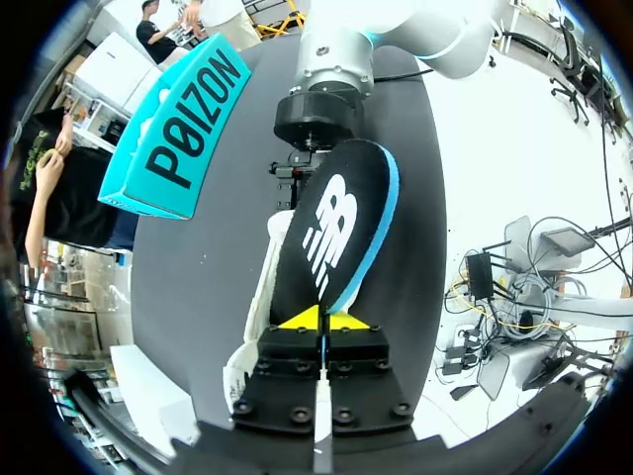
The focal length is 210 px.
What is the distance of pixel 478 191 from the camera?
2.727ft

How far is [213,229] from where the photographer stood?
0.318 m

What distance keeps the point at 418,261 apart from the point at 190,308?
0.372 m

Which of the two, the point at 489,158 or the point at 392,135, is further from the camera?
the point at 489,158

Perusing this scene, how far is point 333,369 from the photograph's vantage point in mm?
67

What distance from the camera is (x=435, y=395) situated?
648 millimetres

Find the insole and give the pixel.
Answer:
[336, 233]

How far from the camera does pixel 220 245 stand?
0.306m

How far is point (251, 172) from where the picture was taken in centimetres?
31.7

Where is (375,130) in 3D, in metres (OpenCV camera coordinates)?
(0.079, -0.150, 0.271)

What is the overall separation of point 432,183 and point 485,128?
1267 mm

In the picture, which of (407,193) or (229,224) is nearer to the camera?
(407,193)

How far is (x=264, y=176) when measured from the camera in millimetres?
307

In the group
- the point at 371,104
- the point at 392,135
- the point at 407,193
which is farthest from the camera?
the point at 371,104

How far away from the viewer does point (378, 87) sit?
28.7 cm

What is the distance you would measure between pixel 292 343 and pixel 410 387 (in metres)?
0.224

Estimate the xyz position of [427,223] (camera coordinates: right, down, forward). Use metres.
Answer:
(0.128, -0.012, 0.227)

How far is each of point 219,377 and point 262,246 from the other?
24.8 cm
